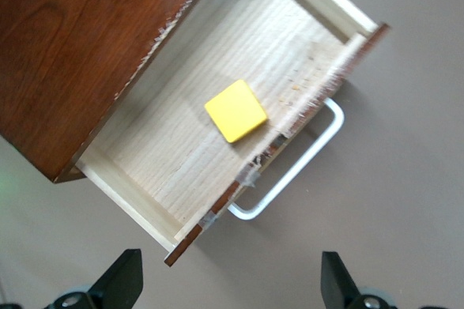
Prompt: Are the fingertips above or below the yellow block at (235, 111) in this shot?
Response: The fingertips appear below the yellow block at (235, 111) in the shot.

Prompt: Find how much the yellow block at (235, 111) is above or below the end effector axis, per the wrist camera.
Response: Should be 79 mm up.

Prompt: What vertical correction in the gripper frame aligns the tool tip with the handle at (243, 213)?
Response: It's 35 mm down.

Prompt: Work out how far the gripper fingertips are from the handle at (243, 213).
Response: 181 mm from the fingertips.

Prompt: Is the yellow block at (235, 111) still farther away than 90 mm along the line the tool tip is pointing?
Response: yes

